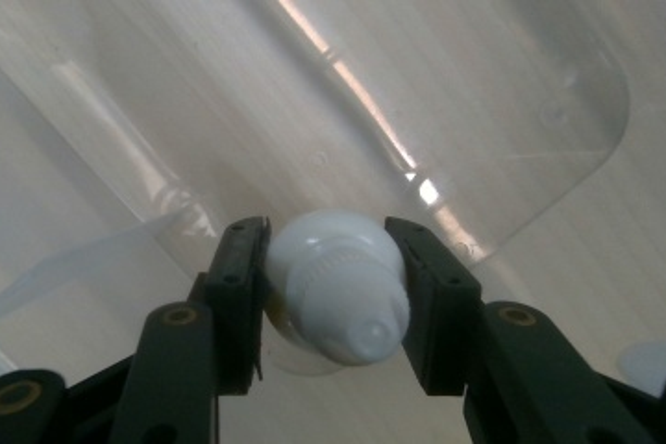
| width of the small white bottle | 2.8 centimeters |
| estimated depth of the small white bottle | 7.2 centimeters |
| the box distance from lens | 15.5 centimeters |
